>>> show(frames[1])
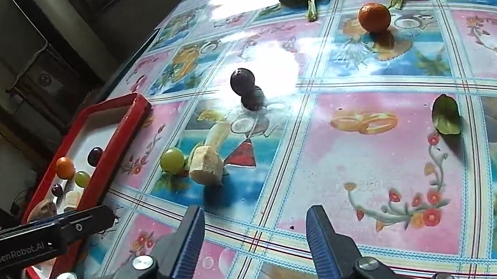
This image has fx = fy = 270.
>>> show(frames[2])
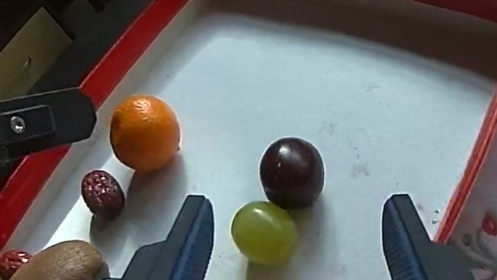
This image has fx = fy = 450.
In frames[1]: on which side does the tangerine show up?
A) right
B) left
A)
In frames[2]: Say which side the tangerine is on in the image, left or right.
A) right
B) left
B)
